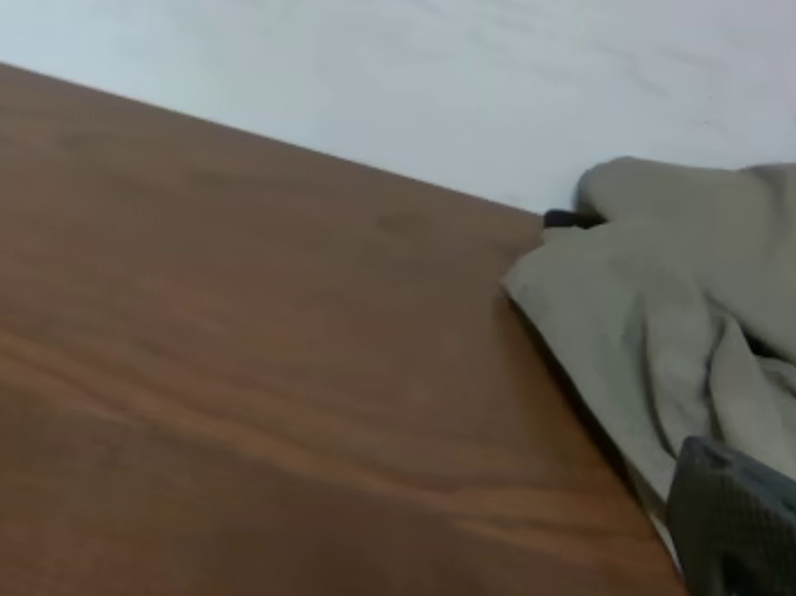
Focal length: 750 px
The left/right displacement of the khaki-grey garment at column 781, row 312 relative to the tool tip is 284 millimetres right.
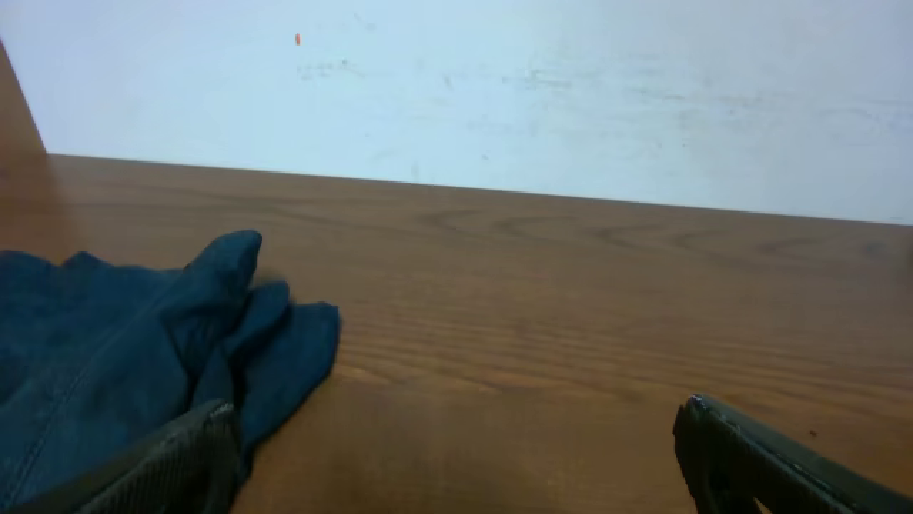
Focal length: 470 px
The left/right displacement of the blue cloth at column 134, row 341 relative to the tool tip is 171 millimetres left.
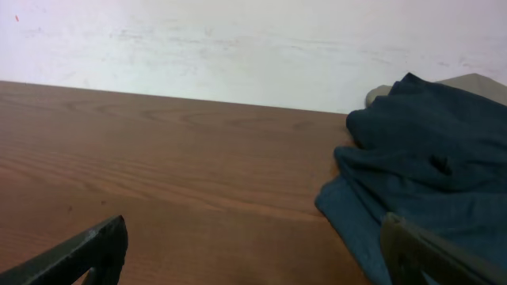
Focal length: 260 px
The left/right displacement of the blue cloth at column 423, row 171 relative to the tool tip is 202 millimetres right.
